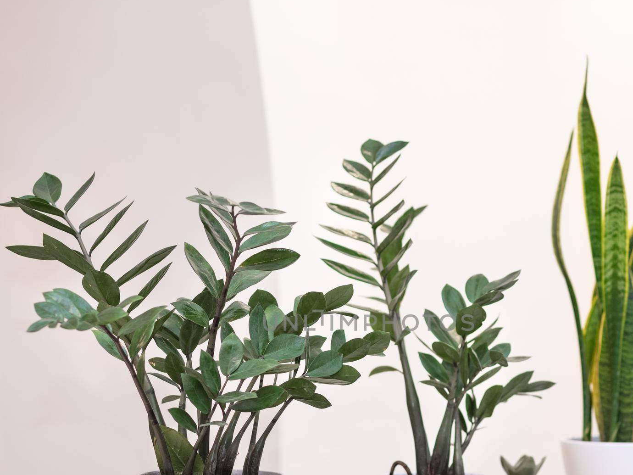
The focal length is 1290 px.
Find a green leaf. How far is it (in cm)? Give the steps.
Position in the image: (614, 286)
Opposite edges: (612, 436), (616, 158)
Apparent size = √((616 - 612)² + (436 - 158)²) = 278 px
Real size ≈ 37.5 cm
Distance from the camera = focal length × real size / apparent size = 1290 × 37.5 / 278 = 174.0 cm
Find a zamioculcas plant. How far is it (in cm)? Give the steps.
Position in the image: (200, 329)
Opposite edges: (7, 203), (326, 405)
Apparent size = √((326 - 7)² + (405 - 203)²) = 378 px
Real size ≈ 41.8 cm
Distance from the camera = focal length × real size / apparent size = 1290 × 41.8 / 378 = 142.7 cm
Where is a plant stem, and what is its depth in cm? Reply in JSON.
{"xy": [404, 359], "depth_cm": 161.3}
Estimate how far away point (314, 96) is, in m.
2.03
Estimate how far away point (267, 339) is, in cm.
140.1
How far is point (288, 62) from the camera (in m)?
2.00
